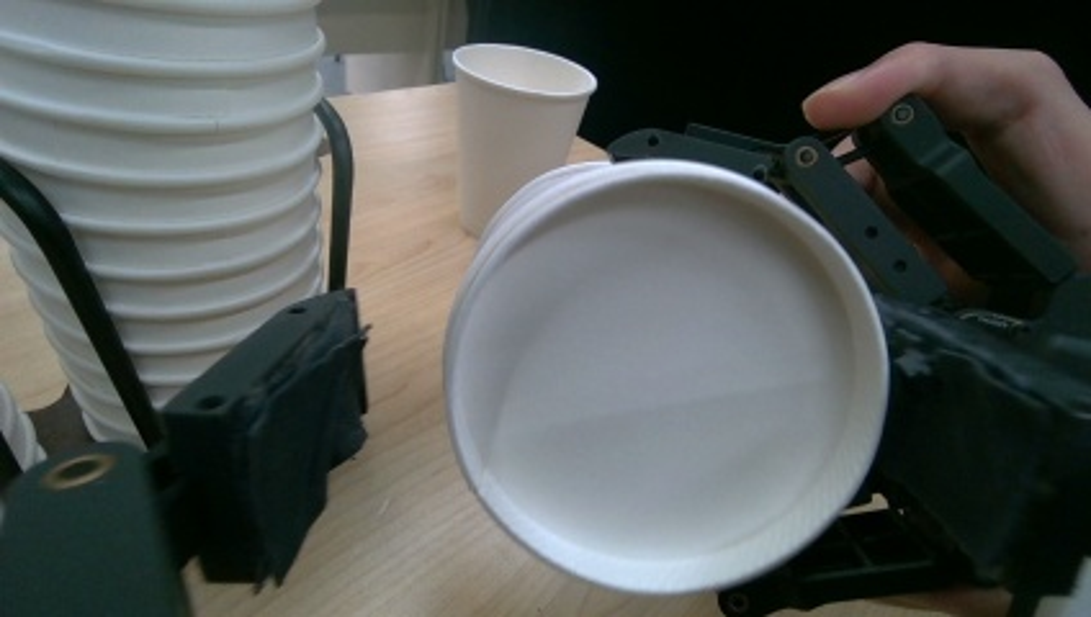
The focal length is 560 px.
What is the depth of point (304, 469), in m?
0.078
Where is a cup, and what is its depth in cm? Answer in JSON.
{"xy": [503, 152], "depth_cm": 33.6}
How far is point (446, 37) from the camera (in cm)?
188.5
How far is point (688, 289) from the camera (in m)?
0.084
